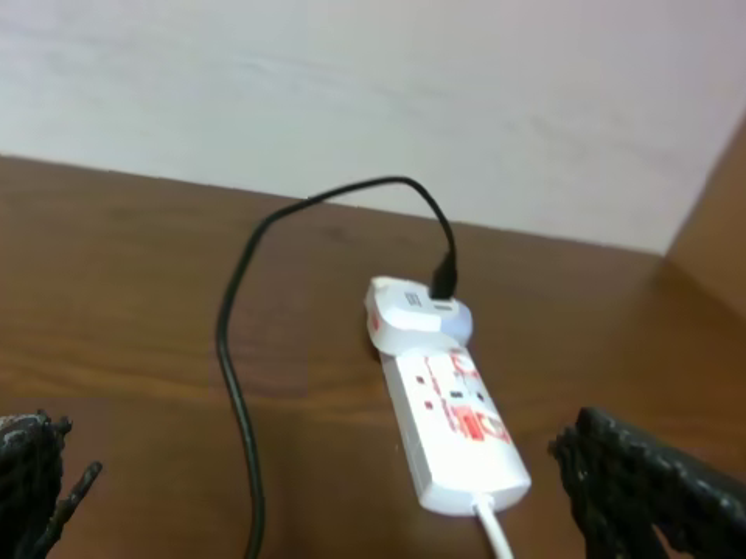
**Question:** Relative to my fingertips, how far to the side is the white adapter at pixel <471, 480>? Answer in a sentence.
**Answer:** The TCP must translate sideways to align with the white adapter at pixel <471, 480>, by 3.6 in right.

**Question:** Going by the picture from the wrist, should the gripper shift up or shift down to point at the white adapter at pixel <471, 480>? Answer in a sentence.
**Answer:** In the gripper's camera frame, the direction toward the white adapter at pixel <471, 480> is down.

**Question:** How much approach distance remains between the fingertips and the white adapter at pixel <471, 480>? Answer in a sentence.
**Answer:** For the fingertips to be even with the white adapter at pixel <471, 480>, the arm must advance 5.3 in.

